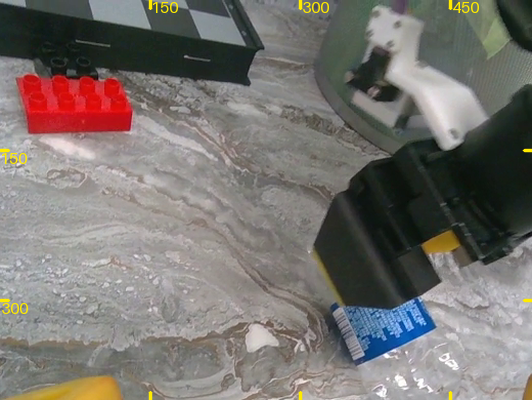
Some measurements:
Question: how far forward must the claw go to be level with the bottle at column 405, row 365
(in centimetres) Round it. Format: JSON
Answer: {"result_cm": 16}

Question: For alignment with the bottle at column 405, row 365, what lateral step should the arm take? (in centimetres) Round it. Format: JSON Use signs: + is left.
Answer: {"left_cm": -6}

